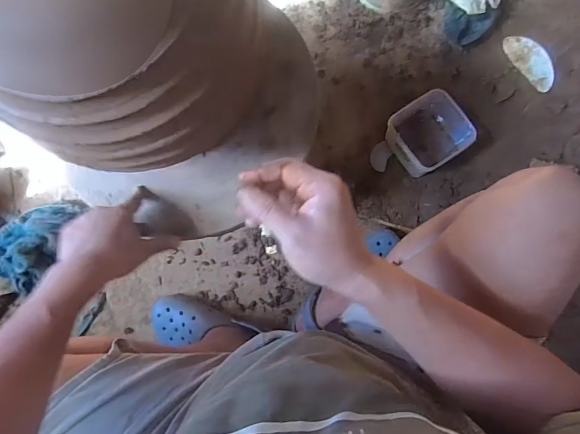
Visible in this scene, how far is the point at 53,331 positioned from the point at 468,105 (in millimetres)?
830

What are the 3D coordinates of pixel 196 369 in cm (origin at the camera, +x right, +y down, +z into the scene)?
(-13.0, 21.5, 54.1)

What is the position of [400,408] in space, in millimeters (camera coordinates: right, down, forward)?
(89, 154, 307)

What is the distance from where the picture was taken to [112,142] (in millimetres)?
342

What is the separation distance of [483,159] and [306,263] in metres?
0.64

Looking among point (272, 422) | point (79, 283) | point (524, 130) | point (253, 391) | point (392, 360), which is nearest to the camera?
point (272, 422)

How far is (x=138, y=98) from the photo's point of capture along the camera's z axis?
12.12 inches

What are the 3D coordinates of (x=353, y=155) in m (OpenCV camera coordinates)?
(0.139, -0.135, 0.848)

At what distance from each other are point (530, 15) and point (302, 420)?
945mm

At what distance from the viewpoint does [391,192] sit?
2.675ft

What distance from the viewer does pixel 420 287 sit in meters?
0.34

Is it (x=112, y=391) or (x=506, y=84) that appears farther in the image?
(x=506, y=84)

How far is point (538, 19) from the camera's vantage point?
0.83 meters

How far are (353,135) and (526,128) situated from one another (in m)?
0.36

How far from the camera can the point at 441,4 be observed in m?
0.83

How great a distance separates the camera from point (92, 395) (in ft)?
1.54

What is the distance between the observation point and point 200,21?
30.5cm

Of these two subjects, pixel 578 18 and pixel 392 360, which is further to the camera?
pixel 578 18

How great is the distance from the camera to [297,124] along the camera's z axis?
22.69 inches

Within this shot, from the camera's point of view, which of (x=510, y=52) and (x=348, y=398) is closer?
(x=348, y=398)

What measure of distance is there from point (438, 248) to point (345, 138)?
439 mm

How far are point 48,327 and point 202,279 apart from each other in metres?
0.44

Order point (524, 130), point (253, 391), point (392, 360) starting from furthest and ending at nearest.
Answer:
point (524, 130) → point (392, 360) → point (253, 391)
